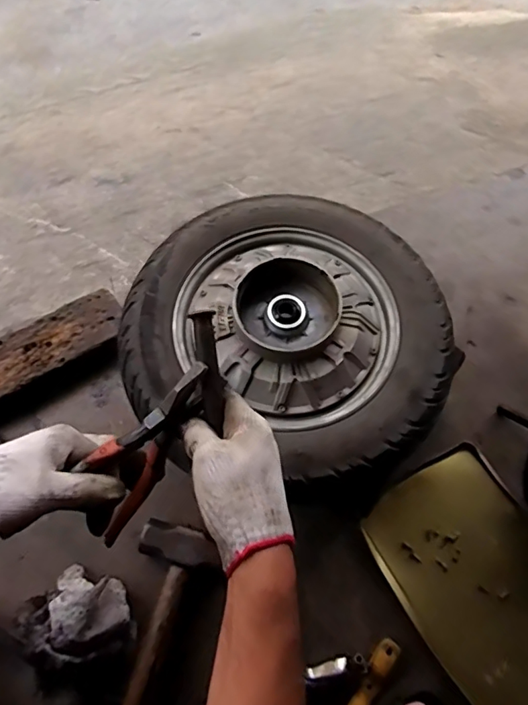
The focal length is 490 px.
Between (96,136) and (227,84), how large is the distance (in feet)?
1.275

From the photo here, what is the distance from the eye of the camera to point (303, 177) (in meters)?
1.068

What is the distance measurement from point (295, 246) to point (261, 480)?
15.07 inches

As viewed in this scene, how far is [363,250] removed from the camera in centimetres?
64.1

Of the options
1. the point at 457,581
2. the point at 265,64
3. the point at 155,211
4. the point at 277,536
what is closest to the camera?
the point at 277,536

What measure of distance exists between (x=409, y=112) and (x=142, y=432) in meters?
1.120

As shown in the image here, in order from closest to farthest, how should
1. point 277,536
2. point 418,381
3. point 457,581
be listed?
point 277,536 → point 418,381 → point 457,581

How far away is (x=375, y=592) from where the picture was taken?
0.692 metres

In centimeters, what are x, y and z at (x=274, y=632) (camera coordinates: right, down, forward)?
(0.6, 16.8, 31.5)

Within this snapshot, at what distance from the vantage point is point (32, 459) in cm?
36.0

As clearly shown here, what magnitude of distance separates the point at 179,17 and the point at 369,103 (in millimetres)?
921

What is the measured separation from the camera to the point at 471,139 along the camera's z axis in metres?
1.105

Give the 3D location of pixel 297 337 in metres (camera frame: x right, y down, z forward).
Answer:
(0.040, -0.019, 0.586)

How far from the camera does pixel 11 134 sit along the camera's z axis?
1.294 m

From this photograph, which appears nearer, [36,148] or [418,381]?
[418,381]

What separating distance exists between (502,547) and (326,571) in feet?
0.835

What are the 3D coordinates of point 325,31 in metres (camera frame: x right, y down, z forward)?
(0.202, -1.061, 1.551)

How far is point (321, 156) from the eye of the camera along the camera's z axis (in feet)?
3.605

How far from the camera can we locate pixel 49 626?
2.002 ft

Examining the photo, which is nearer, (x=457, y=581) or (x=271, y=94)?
(x=457, y=581)

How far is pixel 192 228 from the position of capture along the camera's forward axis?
644 millimetres

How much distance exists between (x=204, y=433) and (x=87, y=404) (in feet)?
1.678

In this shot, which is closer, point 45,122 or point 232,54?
point 45,122
